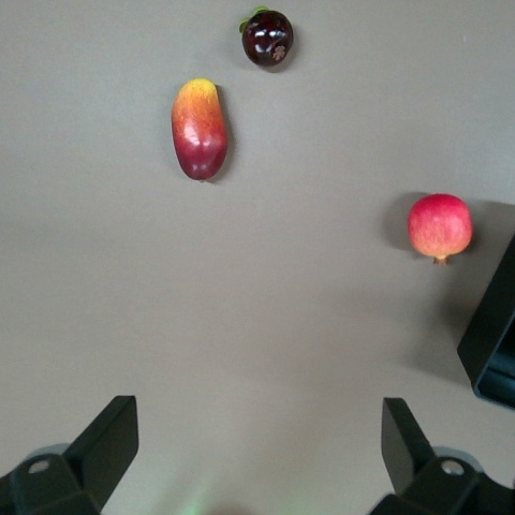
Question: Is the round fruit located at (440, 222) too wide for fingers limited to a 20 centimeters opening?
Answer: no

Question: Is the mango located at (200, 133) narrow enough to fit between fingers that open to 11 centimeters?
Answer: yes

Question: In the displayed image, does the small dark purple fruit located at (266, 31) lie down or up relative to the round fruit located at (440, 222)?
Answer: up

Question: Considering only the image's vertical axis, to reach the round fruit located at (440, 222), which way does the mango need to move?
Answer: down

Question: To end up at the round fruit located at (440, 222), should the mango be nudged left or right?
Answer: right

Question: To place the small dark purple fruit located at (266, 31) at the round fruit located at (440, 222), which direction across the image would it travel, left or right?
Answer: right

